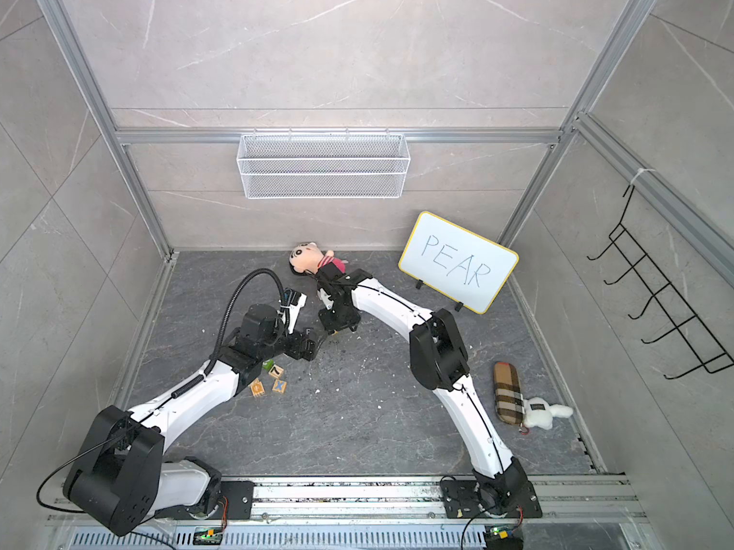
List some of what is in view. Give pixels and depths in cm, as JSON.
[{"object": "yellow framed PEAR whiteboard", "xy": [474, 271], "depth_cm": 101.9}, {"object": "white wire mesh basket", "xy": [376, 173], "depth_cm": 89.7}]
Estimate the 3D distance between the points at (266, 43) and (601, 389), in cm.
115.7
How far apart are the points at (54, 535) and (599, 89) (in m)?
1.566
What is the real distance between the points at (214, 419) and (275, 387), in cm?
16.7
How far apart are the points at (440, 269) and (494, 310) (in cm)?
20.8
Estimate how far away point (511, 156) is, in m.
1.006
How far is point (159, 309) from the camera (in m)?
1.091
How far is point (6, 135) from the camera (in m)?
0.632
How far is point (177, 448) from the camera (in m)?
0.825
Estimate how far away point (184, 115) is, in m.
0.907
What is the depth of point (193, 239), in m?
1.234
